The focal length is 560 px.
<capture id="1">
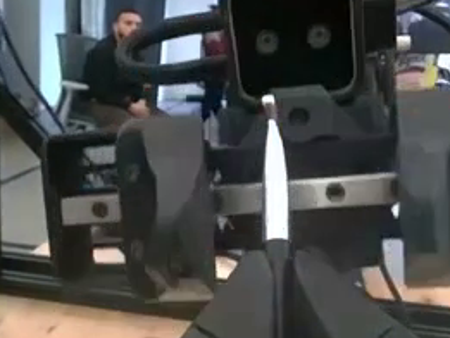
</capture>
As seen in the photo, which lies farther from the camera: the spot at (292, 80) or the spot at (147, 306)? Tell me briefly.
It's the spot at (147, 306).

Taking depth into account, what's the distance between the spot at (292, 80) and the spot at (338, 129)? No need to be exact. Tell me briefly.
approx 3 centimeters

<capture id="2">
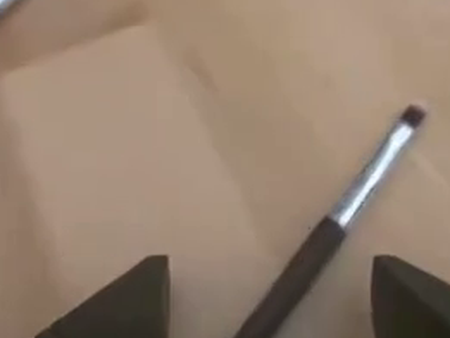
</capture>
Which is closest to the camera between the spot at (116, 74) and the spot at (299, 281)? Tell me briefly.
Going with the spot at (299, 281).

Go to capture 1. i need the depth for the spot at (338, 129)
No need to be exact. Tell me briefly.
I'd estimate 19 centimeters.

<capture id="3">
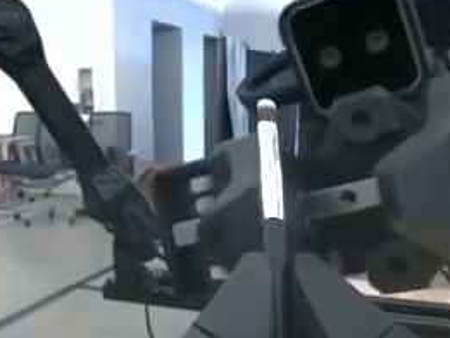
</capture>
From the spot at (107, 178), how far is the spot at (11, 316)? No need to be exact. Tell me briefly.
Just about 235 centimeters.

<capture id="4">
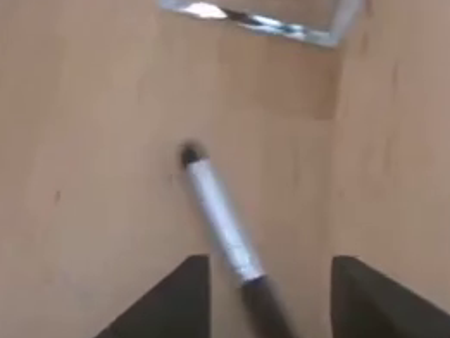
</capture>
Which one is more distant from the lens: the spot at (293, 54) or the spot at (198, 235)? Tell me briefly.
The spot at (293, 54) is the farther one.

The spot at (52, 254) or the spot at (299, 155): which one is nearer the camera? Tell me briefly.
I'd say the spot at (52, 254).

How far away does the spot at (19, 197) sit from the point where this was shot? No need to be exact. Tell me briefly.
Its depth is about 13 centimeters.

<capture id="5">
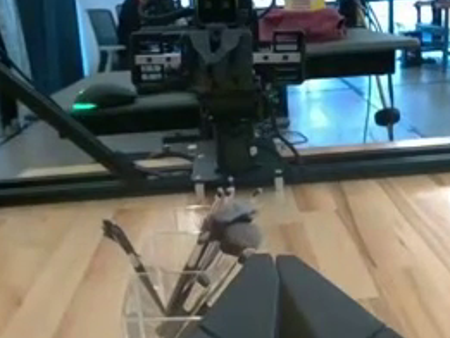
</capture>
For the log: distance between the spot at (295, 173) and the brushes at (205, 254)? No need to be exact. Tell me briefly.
Around 41 centimeters.

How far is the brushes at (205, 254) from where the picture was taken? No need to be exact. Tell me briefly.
The brushes at (205, 254) sit about 37 centimeters away.

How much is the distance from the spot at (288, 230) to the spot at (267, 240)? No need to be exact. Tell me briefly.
3 centimeters

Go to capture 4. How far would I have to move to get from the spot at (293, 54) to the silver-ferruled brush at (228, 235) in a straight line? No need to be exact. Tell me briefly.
~6 centimeters

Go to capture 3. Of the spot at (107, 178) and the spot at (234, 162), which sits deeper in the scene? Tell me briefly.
The spot at (107, 178), it's more distant.

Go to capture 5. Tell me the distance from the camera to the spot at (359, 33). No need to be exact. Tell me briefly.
I'd say 120 centimeters.

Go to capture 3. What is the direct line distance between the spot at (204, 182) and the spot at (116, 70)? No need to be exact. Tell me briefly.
That's roughly 540 centimeters.

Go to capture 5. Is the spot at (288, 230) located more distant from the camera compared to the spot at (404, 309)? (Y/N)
Y

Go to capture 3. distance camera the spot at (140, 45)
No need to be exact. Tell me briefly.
Its depth is about 552 centimeters.

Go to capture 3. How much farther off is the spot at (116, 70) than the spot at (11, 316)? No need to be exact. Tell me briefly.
268 centimeters farther.

